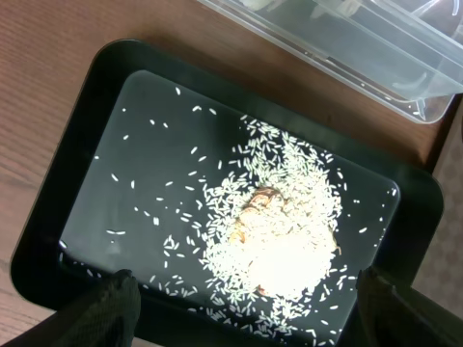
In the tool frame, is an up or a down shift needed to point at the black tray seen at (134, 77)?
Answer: up
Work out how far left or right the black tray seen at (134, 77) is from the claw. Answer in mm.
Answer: left by 84 millimetres
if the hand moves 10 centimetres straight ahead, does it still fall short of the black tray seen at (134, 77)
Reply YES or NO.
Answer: YES
